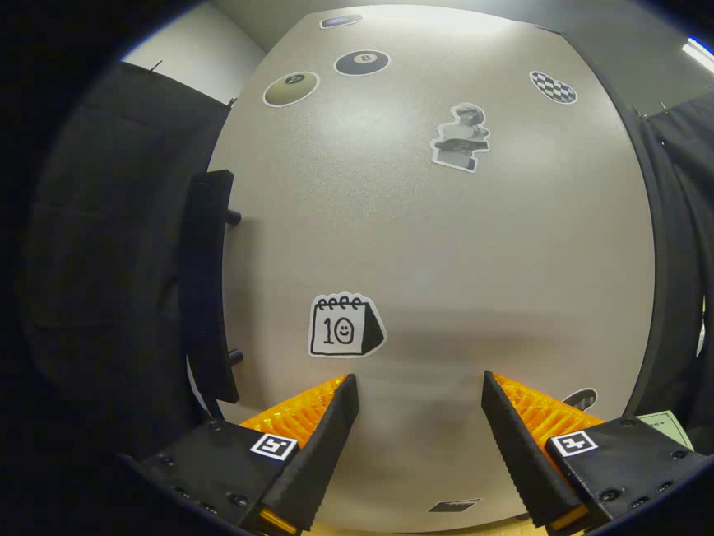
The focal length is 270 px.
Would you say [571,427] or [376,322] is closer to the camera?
[571,427]

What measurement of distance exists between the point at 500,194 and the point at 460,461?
212 millimetres

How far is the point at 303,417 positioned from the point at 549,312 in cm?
15.2

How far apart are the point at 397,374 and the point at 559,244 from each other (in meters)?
0.14

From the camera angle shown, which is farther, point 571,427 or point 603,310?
point 603,310

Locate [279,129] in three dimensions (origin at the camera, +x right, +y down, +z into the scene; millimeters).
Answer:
(-62, -109, 158)

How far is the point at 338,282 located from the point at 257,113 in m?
0.16

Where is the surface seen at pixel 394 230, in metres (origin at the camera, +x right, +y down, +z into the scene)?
(0.020, -0.023, 0.143)

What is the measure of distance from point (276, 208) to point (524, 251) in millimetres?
153

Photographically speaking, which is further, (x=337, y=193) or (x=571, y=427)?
(x=337, y=193)

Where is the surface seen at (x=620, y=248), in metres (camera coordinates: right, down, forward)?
(0.187, -0.017, 0.116)

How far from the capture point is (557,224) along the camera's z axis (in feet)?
0.42

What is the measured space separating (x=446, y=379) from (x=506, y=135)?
18.4 cm

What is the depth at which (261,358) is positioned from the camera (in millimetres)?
152

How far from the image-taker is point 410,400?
13.7 cm

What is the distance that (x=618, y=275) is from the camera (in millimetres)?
116

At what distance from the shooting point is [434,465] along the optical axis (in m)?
0.13

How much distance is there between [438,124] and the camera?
0.14 m

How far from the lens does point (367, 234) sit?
14.5cm

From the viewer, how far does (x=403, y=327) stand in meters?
0.14

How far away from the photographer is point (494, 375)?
0.396ft
